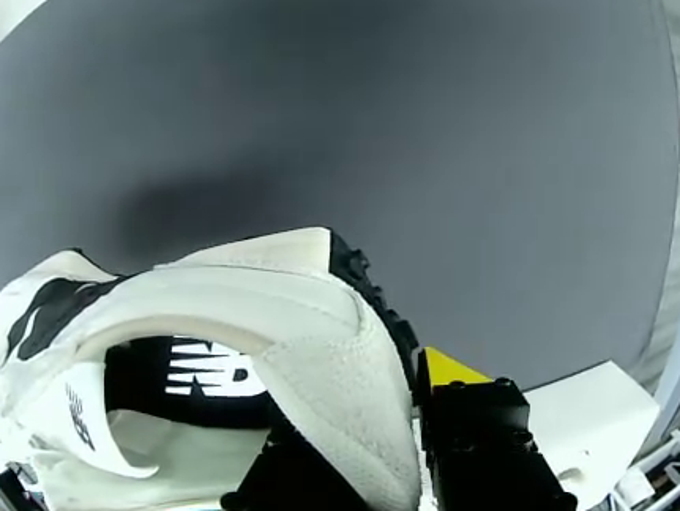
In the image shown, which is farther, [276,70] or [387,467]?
[276,70]

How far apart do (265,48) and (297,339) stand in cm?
30.7

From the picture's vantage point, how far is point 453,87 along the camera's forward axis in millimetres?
290

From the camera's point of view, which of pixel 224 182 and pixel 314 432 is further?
pixel 224 182

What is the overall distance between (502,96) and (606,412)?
43.8 centimetres

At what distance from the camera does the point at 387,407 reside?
7.9cm

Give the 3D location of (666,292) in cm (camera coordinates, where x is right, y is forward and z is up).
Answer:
(55.4, 36.7, -8.6)

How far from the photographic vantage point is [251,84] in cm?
29.4

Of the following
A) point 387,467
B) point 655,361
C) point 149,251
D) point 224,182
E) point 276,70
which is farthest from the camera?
point 655,361

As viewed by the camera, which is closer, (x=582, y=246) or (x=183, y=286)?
(x=183, y=286)

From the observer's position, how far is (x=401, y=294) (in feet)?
1.19

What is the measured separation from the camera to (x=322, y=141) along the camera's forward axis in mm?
312

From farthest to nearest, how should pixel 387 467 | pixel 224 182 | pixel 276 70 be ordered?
1. pixel 224 182
2. pixel 276 70
3. pixel 387 467

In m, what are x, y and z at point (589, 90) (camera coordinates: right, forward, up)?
(0.291, 0.278, 0.195)

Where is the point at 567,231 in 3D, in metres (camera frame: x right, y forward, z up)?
(0.272, 0.335, 0.025)

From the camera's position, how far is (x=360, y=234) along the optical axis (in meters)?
0.34

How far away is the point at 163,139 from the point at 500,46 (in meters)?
0.38

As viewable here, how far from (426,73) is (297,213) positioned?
193 millimetres

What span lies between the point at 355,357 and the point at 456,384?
3.6cm

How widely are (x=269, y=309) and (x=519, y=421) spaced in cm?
7.5

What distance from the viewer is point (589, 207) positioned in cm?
32.5

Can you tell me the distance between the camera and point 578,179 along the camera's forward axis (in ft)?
1.03

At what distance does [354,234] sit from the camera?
0.34 m
